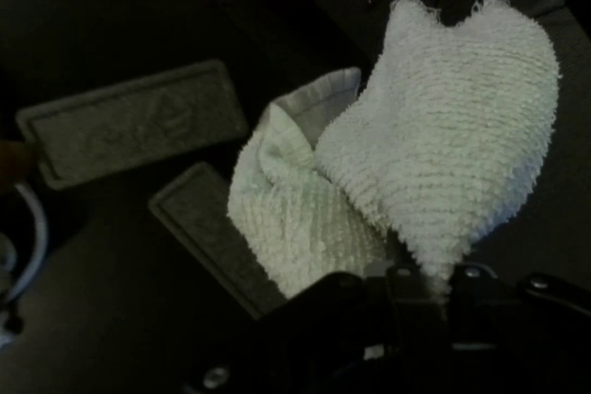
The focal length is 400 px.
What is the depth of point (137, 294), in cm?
29.6
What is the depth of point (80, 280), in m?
0.284
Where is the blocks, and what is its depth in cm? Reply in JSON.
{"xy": [135, 126], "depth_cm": 26.8}
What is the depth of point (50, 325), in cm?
28.7
